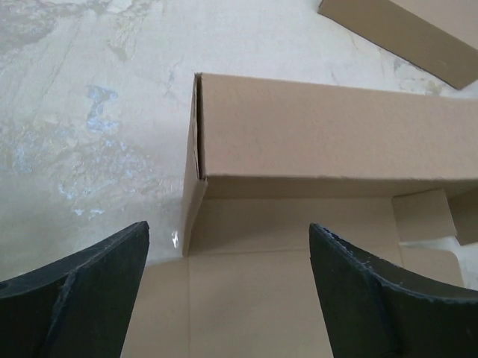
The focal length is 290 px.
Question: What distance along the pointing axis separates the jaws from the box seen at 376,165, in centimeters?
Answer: roughly 2.4 cm

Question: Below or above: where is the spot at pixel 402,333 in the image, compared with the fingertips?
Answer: below

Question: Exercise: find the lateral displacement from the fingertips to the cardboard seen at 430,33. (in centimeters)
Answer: 27.2 cm right

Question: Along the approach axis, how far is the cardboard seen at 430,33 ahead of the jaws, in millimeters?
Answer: roughly 340 mm

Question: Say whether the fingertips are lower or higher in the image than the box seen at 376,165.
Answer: lower

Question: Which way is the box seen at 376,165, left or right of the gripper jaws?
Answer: right

